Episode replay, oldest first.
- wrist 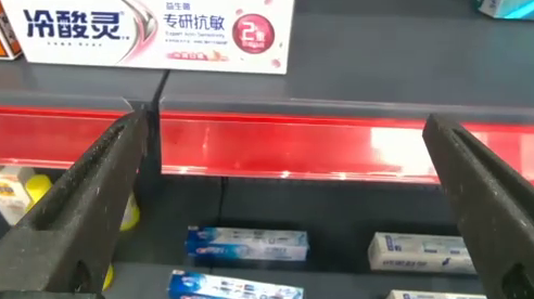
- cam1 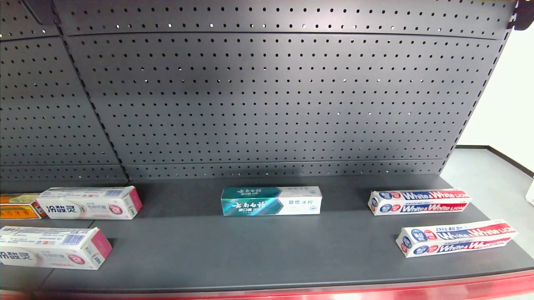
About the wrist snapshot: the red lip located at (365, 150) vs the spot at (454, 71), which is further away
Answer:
The spot at (454, 71).
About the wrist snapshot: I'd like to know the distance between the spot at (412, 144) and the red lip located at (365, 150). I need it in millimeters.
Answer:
29 mm.
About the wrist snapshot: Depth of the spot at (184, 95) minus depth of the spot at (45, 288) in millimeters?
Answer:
158 mm.
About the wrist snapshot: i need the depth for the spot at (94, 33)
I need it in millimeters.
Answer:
231 mm.
